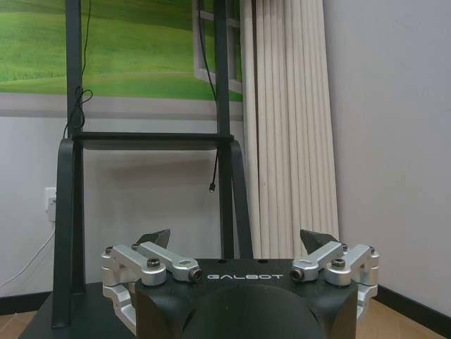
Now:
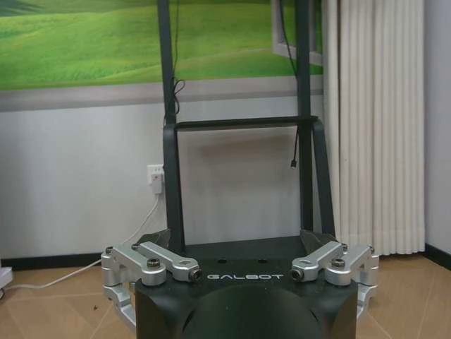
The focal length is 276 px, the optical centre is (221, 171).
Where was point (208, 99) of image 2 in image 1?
[123, 118]
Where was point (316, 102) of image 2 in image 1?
[235, 128]
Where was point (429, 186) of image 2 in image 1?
[341, 211]
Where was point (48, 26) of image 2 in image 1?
out of view
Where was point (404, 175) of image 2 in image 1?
[319, 200]
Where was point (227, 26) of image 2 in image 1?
[147, 46]
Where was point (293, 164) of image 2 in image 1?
[212, 188]
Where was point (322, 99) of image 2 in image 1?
[241, 126]
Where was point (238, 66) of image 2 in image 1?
[157, 86]
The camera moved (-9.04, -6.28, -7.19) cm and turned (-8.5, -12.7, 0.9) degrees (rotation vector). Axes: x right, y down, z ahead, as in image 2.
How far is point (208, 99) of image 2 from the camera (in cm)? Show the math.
Match in image 1: (123, 118)
Lens distortion: small
Corrected for the turn = (123, 118) rotated by (8.5, 12.7, -0.9) degrees = (184, 79)
Disparity in x = 184 - 208 = -24 px
Pixels from centre = 184 - 221 = -37 px
Depth = (focal length * move right - pixels from centre * move ahead) / disparity = (276 * (-9.04) - (-37) * (-7.19)) / (-24) = (-2495.04 - 266.03) / (-24) = -2761.07 / (-24) = 115.0 cm
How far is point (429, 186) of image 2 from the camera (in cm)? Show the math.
Match in image 1: (341, 211)
Lens distortion: small
Corrected for the turn = (341, 211) rotated by (8.5, 12.7, -0.9) degrees = (422, 170)
Disparity in y = 170 - 186 = -16 px
Pixels from centre = 170 - 171 = -1 px
Depth = (focal length * move down - pixels from centre * move ahead) / disparity = (276 * (-6.28) - (-1) * (-7.19)) / (-16) = (-1733.28 - 7.19) / (-16) = -1740.47 / (-16) = 108.8 cm
